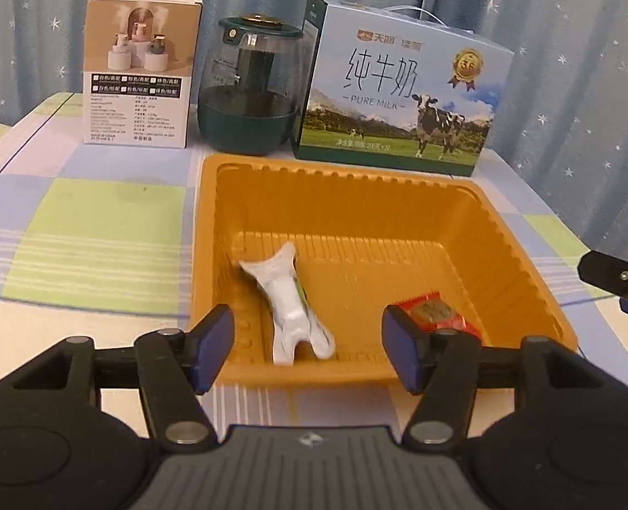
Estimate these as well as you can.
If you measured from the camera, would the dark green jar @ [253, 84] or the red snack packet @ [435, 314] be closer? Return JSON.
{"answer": "red snack packet"}
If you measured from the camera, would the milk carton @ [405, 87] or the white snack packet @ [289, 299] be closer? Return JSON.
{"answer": "white snack packet"}
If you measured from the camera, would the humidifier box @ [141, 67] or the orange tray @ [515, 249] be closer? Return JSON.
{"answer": "orange tray"}
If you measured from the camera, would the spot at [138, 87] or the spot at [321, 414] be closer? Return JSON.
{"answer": "spot at [321, 414]"}
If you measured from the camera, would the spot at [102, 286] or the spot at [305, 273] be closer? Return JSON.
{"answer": "spot at [102, 286]"}
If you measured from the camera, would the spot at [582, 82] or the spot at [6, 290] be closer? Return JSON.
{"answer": "spot at [6, 290]"}
